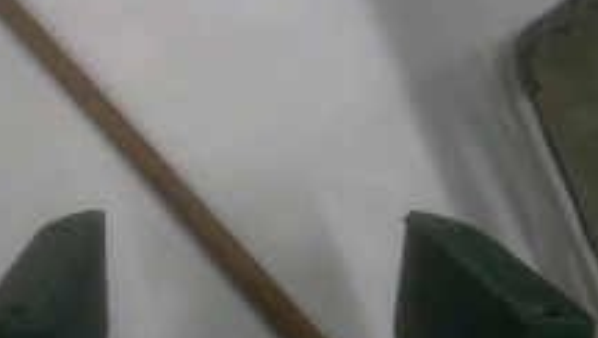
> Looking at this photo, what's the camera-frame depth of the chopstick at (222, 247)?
0.128 m
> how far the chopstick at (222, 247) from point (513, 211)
0.065 m
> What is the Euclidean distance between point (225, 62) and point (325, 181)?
0.034 m
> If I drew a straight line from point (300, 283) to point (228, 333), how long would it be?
0.019 m
